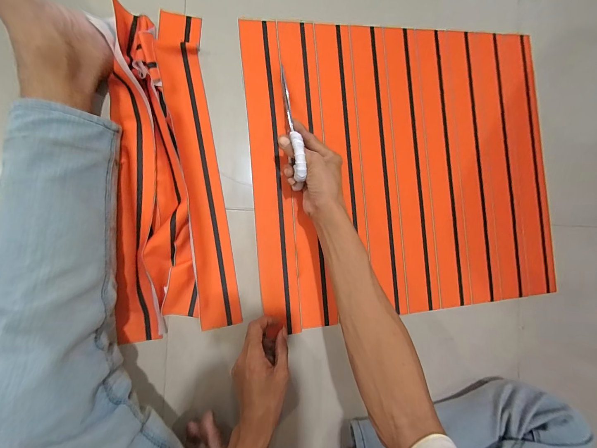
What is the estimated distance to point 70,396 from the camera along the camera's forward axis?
0.838 feet

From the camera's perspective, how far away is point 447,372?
0.47m

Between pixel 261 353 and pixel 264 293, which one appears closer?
pixel 261 353

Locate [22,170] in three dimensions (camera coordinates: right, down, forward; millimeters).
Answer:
(-295, -57, 288)

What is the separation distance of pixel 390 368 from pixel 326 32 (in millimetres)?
502

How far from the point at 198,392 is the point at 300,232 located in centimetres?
28.1

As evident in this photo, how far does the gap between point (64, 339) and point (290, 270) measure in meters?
0.27

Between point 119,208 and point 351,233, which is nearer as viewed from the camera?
point 351,233

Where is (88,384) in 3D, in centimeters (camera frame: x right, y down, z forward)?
(-21.1, 16.1, 27.0)

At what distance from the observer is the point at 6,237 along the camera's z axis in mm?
275

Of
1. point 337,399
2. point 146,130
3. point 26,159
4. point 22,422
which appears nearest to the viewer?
point 22,422

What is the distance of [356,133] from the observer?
45.1cm

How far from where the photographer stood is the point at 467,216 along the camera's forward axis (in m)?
0.47

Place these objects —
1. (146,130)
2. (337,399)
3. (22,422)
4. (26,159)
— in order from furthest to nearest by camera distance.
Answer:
(337,399)
(146,130)
(26,159)
(22,422)

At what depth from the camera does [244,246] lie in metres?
0.41

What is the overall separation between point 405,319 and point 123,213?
473 millimetres

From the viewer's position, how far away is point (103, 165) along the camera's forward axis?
1.140 feet

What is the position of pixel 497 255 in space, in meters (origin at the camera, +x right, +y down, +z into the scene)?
(0.355, 0.056, 0.481)

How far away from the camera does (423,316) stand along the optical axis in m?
0.46

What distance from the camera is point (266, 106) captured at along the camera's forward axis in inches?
16.79

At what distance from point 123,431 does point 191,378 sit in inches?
4.72

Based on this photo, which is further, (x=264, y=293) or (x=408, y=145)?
(x=408, y=145)

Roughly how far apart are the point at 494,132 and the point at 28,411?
0.72 meters
